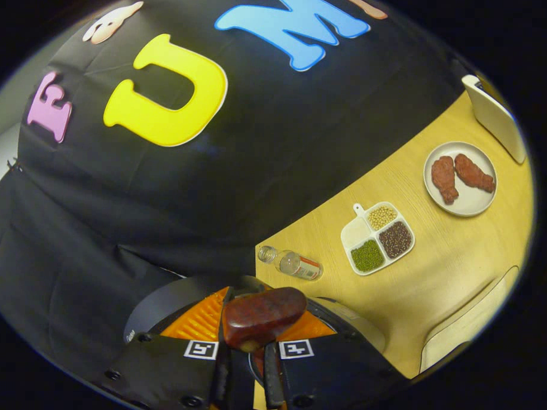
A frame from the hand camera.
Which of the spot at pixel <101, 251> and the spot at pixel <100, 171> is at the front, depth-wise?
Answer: the spot at pixel <100, 171>
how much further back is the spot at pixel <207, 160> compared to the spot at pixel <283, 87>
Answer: 79 mm
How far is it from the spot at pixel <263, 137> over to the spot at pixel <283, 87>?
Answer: 154 mm
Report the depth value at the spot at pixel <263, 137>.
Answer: 448 mm
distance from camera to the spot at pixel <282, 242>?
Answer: 641 mm
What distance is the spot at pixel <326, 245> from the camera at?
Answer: 501 mm
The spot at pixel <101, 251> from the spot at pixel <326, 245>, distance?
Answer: 759 mm
